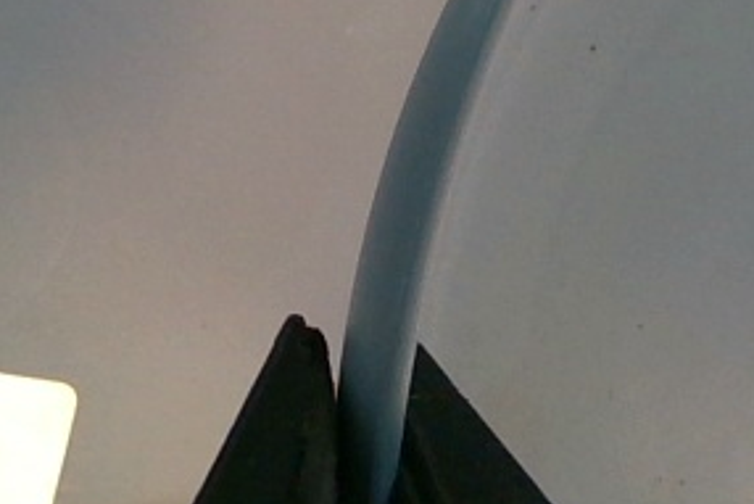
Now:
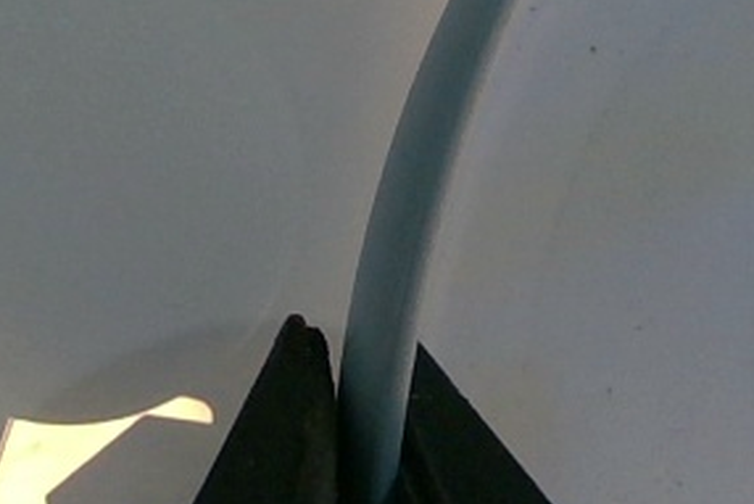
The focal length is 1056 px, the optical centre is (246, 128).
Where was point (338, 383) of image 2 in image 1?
on the gripper
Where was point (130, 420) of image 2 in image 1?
out of view
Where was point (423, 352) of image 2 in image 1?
on the gripper
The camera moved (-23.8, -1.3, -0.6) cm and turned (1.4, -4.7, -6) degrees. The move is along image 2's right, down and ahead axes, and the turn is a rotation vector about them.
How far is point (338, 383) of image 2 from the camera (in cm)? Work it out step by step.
In image 1: it moves with the camera, so can't triangulate
Estimated depth ≈ 8.8 cm
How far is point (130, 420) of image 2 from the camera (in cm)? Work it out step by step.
In image 1: out of view, so can't triangulate
Estimated depth ≈ 24.8 cm
